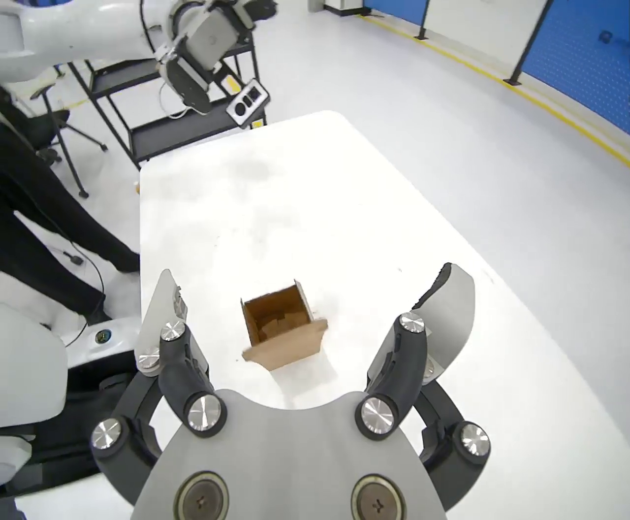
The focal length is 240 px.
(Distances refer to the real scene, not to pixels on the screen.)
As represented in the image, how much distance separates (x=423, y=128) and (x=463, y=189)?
0.665 metres

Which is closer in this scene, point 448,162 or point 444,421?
point 444,421

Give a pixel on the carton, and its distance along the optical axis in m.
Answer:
(280, 324), 0.356 m

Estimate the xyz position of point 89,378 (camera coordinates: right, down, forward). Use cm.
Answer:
(-65.5, 39.0, 70.8)

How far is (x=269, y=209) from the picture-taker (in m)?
0.509

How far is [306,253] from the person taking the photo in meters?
0.445

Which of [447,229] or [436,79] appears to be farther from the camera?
[436,79]

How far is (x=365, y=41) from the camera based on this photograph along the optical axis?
8.916 feet

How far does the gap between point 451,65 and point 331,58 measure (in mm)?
1281

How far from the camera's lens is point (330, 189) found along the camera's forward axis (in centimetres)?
52.6

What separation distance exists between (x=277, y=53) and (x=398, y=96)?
1.583m

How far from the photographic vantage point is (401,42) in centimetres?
267.3

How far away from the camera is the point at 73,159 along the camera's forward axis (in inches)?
71.81

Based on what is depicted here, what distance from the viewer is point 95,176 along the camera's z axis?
1.686m

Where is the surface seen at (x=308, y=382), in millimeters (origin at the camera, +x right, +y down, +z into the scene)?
(9, 182, 330)

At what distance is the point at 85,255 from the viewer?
1287mm

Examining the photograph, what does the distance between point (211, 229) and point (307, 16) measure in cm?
440.6

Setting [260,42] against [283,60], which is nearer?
[283,60]
